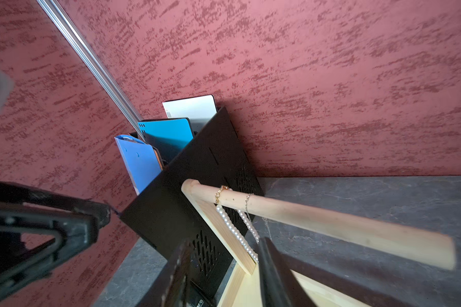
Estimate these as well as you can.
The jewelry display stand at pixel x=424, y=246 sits 11.6 cm from the gripper's fingertips.
